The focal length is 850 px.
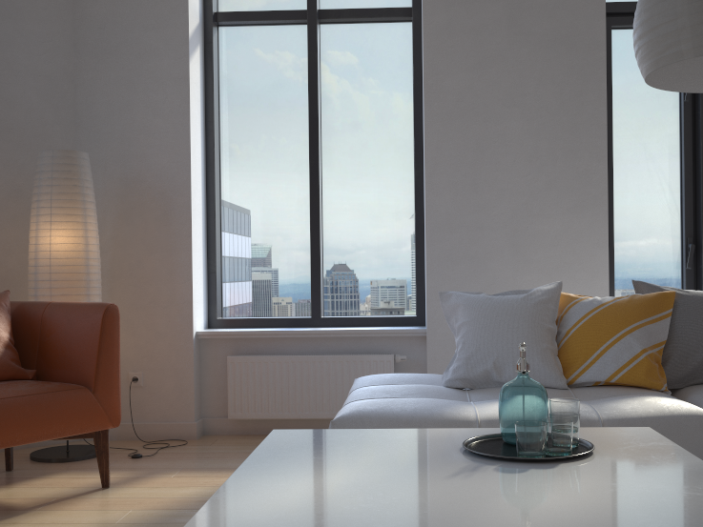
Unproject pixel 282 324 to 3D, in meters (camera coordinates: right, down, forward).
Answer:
(-0.41, 0.36, 5.05)

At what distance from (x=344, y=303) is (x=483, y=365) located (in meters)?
1.82

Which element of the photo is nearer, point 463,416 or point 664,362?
point 463,416

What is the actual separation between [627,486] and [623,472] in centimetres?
13

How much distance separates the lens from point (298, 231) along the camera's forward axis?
5181mm

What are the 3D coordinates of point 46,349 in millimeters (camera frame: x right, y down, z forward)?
(-1344, 379, 3770)

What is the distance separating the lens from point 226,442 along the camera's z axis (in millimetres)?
4622

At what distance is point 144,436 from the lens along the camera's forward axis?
4739 mm

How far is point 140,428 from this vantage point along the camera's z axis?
4740 millimetres

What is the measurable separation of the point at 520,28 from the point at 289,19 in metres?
1.40

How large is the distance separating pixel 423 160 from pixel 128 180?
5.54ft

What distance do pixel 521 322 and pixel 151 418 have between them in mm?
2316

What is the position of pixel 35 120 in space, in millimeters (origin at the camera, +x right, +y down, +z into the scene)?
(-1709, -774, 4668)

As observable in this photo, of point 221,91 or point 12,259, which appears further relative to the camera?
point 221,91

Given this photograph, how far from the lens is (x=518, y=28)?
4643 millimetres

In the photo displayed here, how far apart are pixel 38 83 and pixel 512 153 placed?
2.61 meters

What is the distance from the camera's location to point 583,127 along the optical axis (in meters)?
4.61

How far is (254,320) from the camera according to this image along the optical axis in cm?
506

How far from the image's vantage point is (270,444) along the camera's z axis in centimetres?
225

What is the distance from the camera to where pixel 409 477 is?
1837 mm

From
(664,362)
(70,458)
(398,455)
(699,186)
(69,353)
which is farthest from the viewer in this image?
(699,186)

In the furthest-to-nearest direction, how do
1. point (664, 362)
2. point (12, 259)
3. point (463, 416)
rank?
point (12, 259) → point (664, 362) → point (463, 416)
